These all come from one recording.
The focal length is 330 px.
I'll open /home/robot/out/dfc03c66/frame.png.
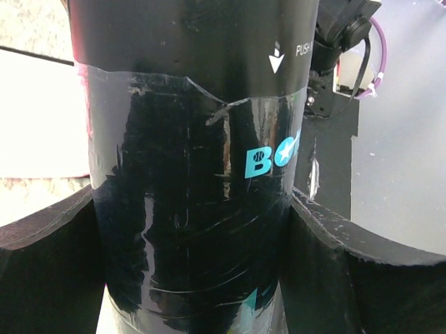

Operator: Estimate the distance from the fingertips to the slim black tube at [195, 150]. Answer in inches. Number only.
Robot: 3.1
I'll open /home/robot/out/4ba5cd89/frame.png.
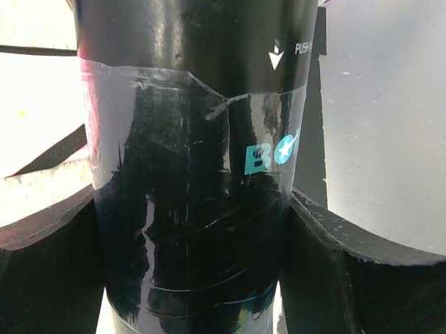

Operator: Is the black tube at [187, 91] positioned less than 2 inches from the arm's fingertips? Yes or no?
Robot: no
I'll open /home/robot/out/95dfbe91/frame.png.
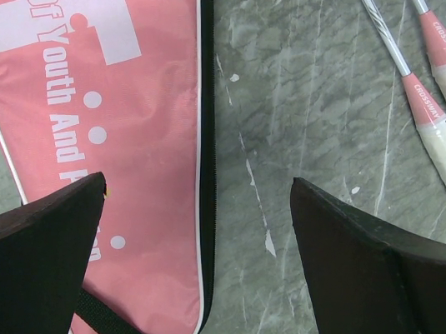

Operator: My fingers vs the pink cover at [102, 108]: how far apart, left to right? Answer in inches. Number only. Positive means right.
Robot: -2.7
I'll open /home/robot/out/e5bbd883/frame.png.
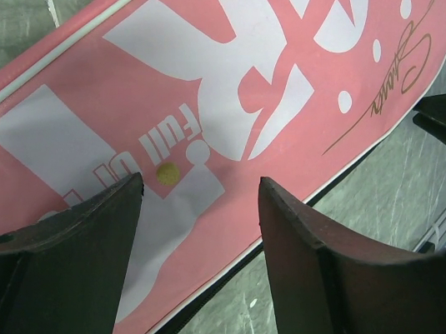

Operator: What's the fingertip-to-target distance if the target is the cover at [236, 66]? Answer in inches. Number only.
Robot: 2.7
